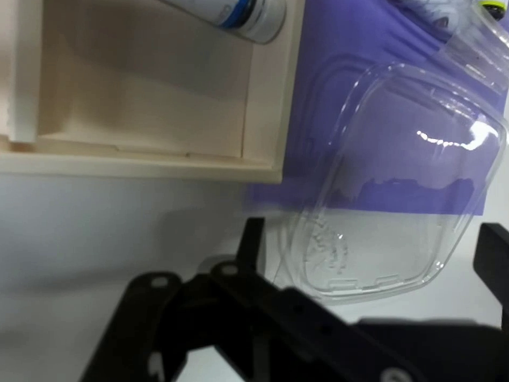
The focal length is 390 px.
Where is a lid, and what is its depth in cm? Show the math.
Pixel: (403, 173)
Edge pixels: (341, 300), (447, 80)
Apparent span = √((447 − 341)² + (300 − 80)²) = 244 px
Actual span ≈ 17.3 cm
Depth = focal length × actual span ÷ apparent span = 390 × 17.3 ÷ 244 = 27.7 cm
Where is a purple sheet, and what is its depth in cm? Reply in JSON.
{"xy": [358, 33], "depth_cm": 21.8}
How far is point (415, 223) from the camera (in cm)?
29.3
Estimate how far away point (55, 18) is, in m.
0.126
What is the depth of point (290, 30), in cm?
16.1
